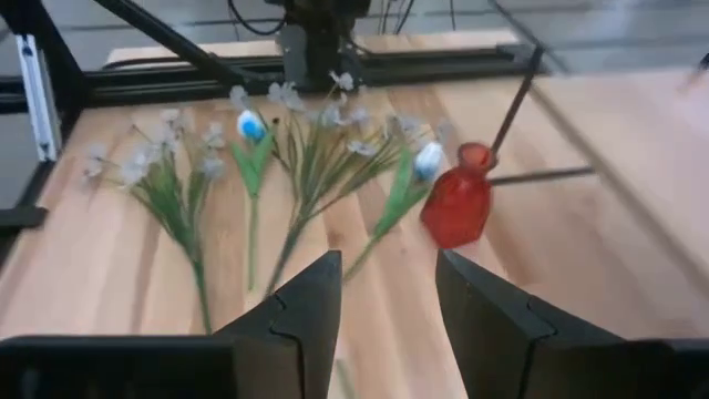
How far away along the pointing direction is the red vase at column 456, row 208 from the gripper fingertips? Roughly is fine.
230mm

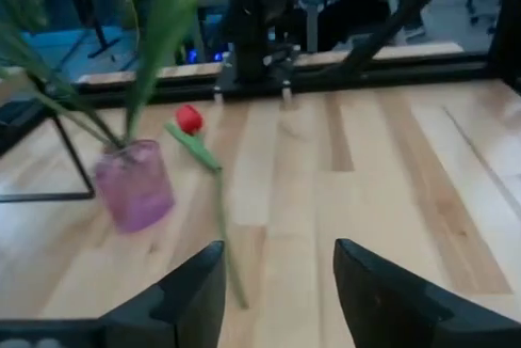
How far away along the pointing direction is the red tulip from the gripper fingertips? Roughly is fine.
367mm

